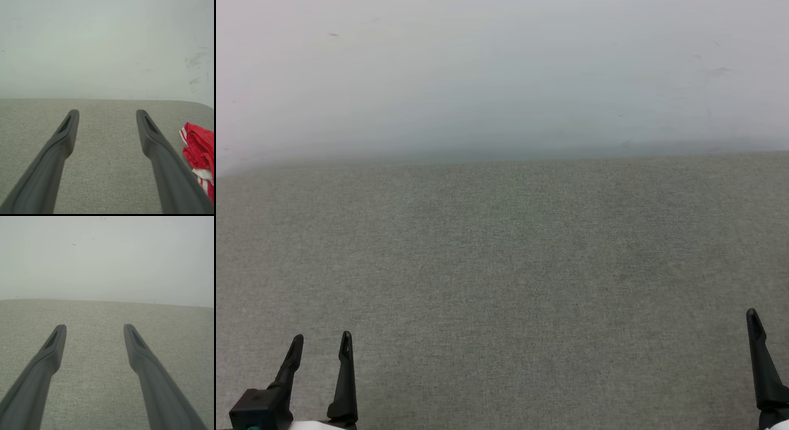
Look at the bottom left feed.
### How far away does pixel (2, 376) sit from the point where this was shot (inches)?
8.6 in

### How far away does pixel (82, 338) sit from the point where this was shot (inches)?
12.1 in

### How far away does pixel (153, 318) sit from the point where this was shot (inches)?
15.9 in

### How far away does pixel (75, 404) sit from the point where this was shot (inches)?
7.8 in

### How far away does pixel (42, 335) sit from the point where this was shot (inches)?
12.2 in

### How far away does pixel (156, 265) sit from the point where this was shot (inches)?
23.8 in

